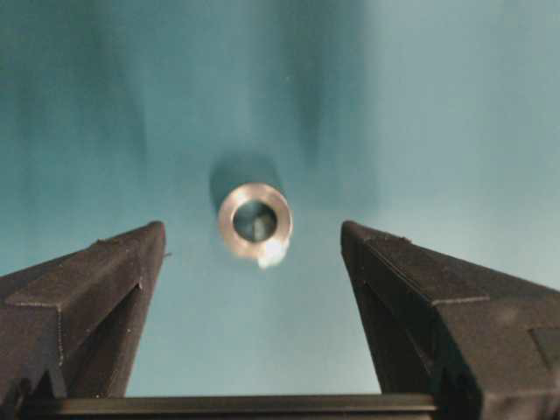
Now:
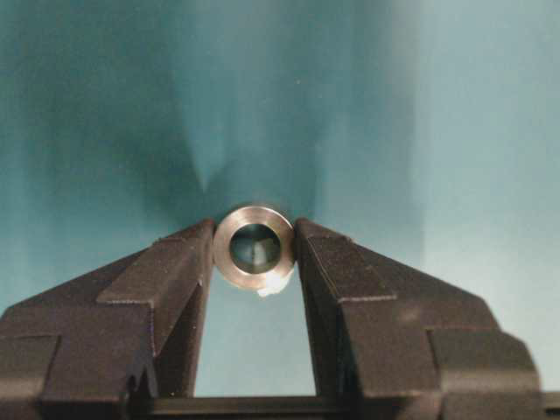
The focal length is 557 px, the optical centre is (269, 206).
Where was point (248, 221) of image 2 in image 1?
[248, 198]
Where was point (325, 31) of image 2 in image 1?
[311, 31]
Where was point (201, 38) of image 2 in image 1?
[203, 41]
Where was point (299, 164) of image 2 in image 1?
[292, 148]
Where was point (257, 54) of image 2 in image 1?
[252, 53]
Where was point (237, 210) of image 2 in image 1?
[238, 188]
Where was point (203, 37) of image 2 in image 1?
[205, 40]
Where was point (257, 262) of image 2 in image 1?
[257, 234]
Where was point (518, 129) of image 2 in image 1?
[483, 111]
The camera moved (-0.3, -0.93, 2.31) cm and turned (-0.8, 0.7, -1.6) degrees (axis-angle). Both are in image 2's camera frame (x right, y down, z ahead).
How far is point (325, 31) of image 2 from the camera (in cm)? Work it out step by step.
Match in image 1: (311, 31)
Lens distortion: small
Without the rotation = (311, 31) rotated by (0.8, -0.7, 1.6) degrees = (309, 24)
Shift in x = 309 - 325 = -16 px
Pixels from centre = 309 - 269 = 40 px
Depth = (focal length * move right - pixels from centre * move ahead) / shift = (557 * (-0.3) - 40 * 2.31) / (-16) = (-167.1 - 92.4) / (-16) = -259.5 / (-16) = 16.2 cm
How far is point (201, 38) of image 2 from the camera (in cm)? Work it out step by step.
Match in image 1: (203, 41)
Lens distortion: small
Without the rotation = (203, 41) rotated by (0.8, -0.7, 1.6) degrees = (201, 30)
Shift in y = 30 - 38 = -8 px, too small to triangulate
Depth by eye ≈ 15.7 cm
